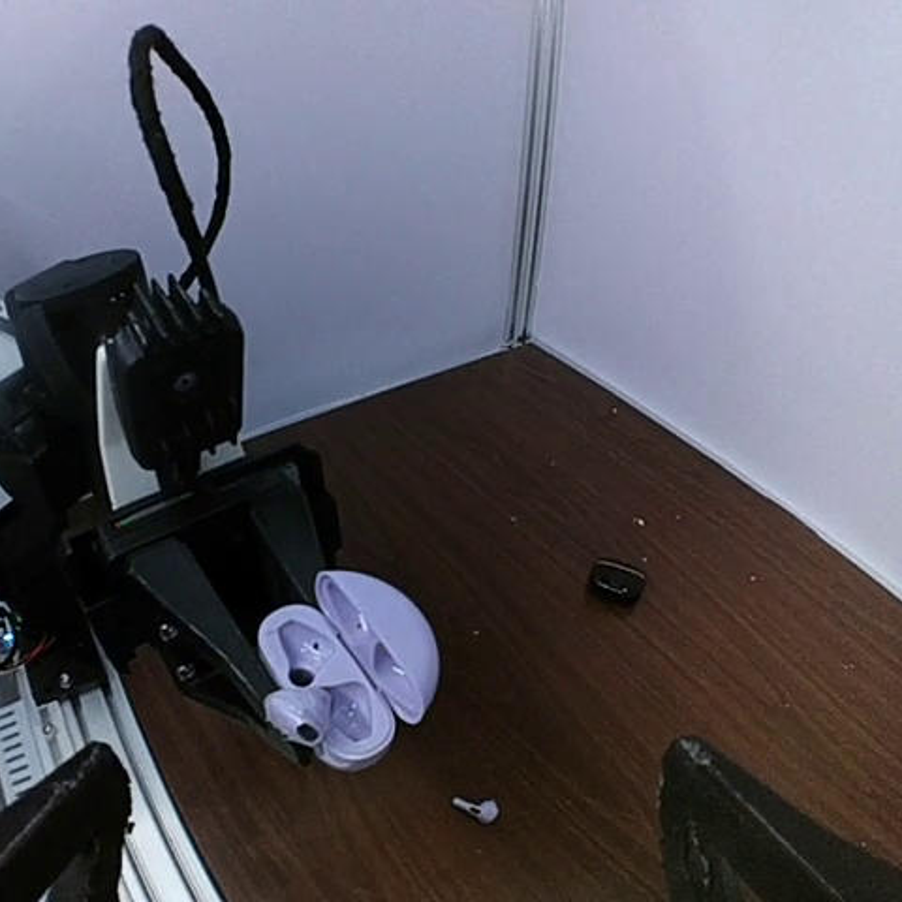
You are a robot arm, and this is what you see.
1. How much farther forward along the gripper's axis is the charging case at pixel [361, 649] than the fingertips in meters? Roughly is fine.
Approx. 0.07 meters.
